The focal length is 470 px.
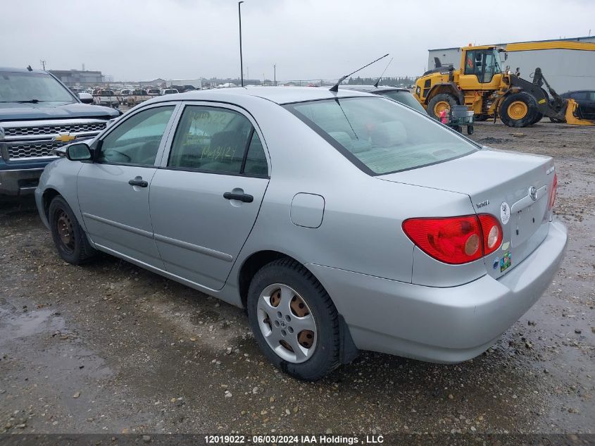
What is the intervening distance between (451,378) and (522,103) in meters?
17.8

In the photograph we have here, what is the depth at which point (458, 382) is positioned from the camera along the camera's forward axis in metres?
2.74

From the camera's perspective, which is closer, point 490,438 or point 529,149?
point 490,438

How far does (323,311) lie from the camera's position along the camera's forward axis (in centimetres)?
246

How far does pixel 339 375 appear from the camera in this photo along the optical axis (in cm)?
281

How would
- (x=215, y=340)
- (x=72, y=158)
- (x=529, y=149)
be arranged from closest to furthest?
(x=215, y=340)
(x=72, y=158)
(x=529, y=149)

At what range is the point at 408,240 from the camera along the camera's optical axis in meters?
2.11

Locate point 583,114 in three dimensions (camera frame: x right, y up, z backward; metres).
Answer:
(11.81, 4.48, -19.44)

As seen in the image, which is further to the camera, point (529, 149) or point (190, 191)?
point (529, 149)

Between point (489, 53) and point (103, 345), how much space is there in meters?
18.6

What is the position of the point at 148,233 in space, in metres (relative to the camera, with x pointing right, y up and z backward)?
(-1.09, -0.08, -3.45)

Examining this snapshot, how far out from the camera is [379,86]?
9164 mm

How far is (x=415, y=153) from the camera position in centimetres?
282

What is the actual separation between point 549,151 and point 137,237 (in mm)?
11761

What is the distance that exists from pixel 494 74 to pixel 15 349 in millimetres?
19016

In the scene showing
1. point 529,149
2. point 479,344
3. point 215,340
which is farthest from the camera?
point 529,149

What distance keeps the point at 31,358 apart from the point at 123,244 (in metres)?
1.08

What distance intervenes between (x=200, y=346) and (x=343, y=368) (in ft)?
3.21

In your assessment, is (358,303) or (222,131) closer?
(358,303)

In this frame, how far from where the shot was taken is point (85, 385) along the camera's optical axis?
109 inches

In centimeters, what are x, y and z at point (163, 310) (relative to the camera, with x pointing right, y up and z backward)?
(-105, -69, -369)

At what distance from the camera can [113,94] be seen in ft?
165

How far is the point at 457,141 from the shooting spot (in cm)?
324
